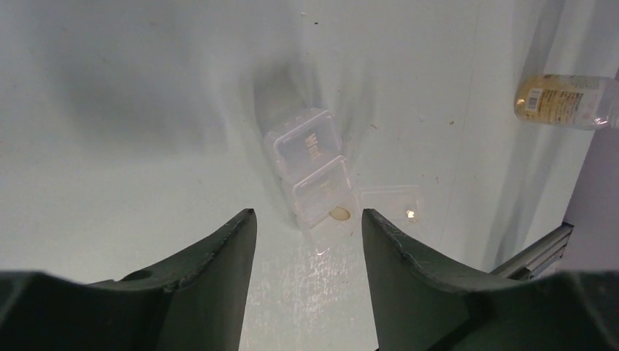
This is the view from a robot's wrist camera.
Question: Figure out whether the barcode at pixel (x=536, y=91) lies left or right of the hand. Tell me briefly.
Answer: I'd say right.

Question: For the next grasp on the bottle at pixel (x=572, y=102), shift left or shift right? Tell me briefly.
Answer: Right, I think.

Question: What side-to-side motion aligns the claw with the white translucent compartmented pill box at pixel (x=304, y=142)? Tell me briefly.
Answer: It's 0.003 metres to the left.

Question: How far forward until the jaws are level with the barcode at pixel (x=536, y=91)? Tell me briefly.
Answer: 0.191 metres along the approach axis.

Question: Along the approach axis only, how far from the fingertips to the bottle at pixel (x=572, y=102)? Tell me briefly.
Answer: Estimated 0.165 metres.

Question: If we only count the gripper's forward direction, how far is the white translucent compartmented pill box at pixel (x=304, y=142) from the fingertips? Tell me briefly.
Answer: The white translucent compartmented pill box at pixel (x=304, y=142) is 0.049 metres ahead.

